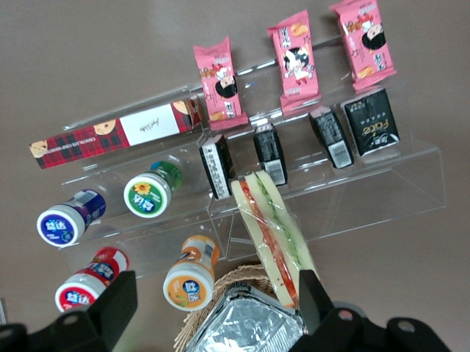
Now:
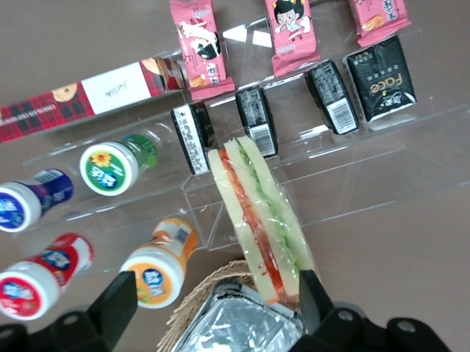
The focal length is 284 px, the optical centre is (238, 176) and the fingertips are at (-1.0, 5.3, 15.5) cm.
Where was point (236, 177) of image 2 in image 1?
[256, 206]
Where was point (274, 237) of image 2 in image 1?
[289, 256]
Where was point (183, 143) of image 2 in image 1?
[209, 173]
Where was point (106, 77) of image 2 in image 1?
[142, 115]
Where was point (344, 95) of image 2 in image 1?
[342, 138]
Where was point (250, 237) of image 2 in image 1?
[269, 255]
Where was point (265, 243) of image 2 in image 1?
[281, 260]
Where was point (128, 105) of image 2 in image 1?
[159, 138]
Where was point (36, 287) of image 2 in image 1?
[92, 295]
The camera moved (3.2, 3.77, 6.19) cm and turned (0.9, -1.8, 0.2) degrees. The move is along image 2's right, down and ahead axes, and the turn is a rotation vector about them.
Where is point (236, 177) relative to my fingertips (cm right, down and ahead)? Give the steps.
In image 1: (256, 206)
Lens distortion: small
Without the rotation = (256, 206) rotated by (-0.9, 1.8, -0.2) degrees = (265, 211)
Disparity in y = 211 - 177 = 34 px
Pixels from centre = 211 - 176 = 35 px
Depth = (focal length * move down - pixels from centre * move ahead) / disparity = (284 * 3.77 - 35 * 6.19) / 34 = (1070.68 - 216.65) / 34 = 854.03 / 34 = 25.1 cm
Right of the camera = (x - centre x) * depth / focal length = (236 - 238) * 25.1 / 284 = -0.2 cm
Down from the camera = (y - centre y) * depth / focal length = (177 - 176) * 25.1 / 284 = 0.1 cm
Offset = (right, down, depth) - fingertips = (-0.2, 0.1, 25.1) - (-1.0, 5.3, 15.5) = (0.8, -5.2, 9.6) cm
If I closed now, would that point be between the fingertips? no
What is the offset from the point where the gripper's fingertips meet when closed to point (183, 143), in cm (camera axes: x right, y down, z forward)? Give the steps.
In image 1: (209, 173)
Lens distortion: small
Without the rotation = (209, 173) rotated by (-0.9, 1.8, -0.2) degrees = (218, 178)
Disparity in x = 218 - 183 = 35 px
Pixels from centre = 218 - 238 = -20 px
Depth = (focal length * move right - pixels from centre * move ahead) / disparity = (284 * 3.2 - (-20) * 6.19) / 35 = (908.8 - (-123.8)) / 35 = 1032.6 / 35 = 29.5 cm
Right of the camera = (x - centre x) * depth / focal length = (183 - 238) * 29.5 / 284 = -5.7 cm
Down from the camera = (y - centre y) * depth / focal length = (143 - 176) * 29.5 / 284 = -3.4 cm
Offset = (right, down, depth) - fingertips = (-5.7, -3.4, 29.5) - (-1.0, 5.3, 15.5) = (-4.7, -8.7, 14.0) cm
If I closed now, would that point be between the fingertips? no
